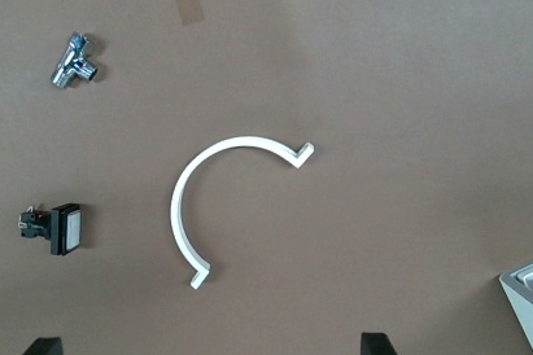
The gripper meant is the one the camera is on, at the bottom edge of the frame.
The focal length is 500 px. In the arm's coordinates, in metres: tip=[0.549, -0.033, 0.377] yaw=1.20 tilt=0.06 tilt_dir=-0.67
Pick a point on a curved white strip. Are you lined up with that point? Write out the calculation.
Curved white strip: at (298, 157)
Going straight down, the gripper lands at: (243, 163)
Offset right in the picture ≈ 0.059 m
Offset up in the picture ≈ 0.008 m
Picture right, in the arm's axes = (cos(yaw), sin(yaw)) = (cos(1.20), sin(1.20)) = (0.362, 0.932)
Picture up, in the arm's axes = (-sin(yaw), cos(yaw)) = (-0.932, 0.362)
Move = offset right * picture right + offset up * picture up = 0.059 * (0.362, 0.932) + 0.008 * (-0.932, 0.362) = (0.014, 0.058) m
Target = tip + move = (0.549, -0.033) + (0.014, 0.058) = (0.563, 0.025) m
Distance to move = sqrt(0.014^2 + 0.058^2) = 0.060 m
Lined up (within 0.02 m)? 0.060 >= 0.02, so no
